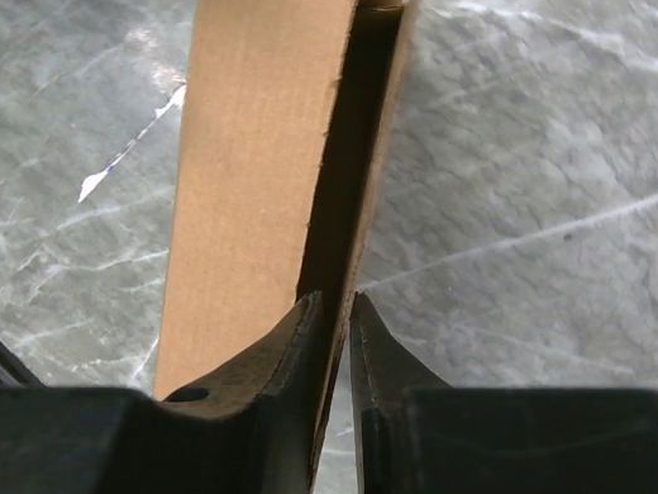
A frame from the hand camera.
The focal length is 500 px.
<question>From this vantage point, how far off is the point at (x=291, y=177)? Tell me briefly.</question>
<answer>The distance between the lens and the point at (x=291, y=177) is 14.4 centimeters.</answer>
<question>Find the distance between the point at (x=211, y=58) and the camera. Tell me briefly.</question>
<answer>The distance between the lens and the point at (x=211, y=58) is 14.6 centimeters.</answer>
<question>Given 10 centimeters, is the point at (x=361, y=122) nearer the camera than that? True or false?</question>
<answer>False.</answer>
